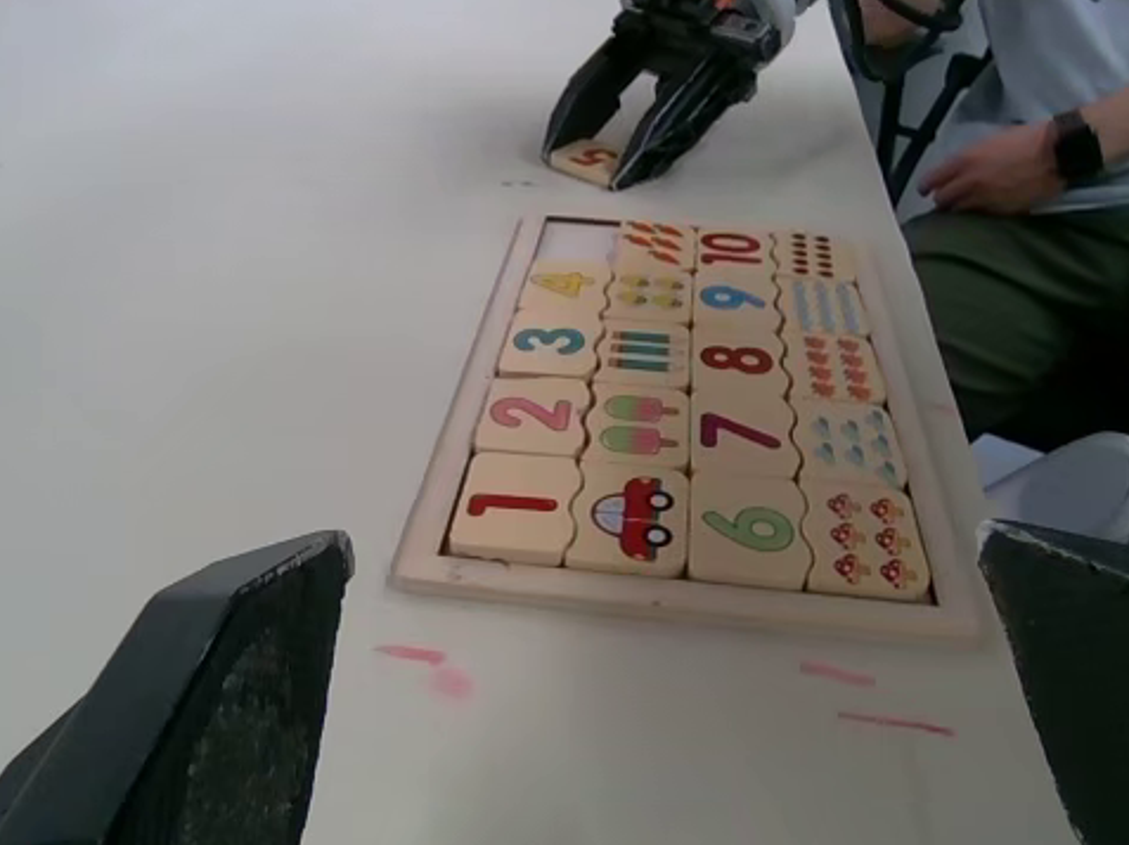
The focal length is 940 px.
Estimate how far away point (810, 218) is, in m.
0.378
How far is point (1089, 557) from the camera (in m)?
0.084
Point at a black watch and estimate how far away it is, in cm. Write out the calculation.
Pixel: (1073, 147)
Edge pixels: (1069, 112), (1083, 184)
Span in the image = sqrt((1083 - 1069)^2 + (184 - 112)^2) = 73 px
True span: about 7.0 cm
Distance = focal length * true span / span in the image = 940 * 7.0 / 73 = 90.1 cm
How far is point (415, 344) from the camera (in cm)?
28.9
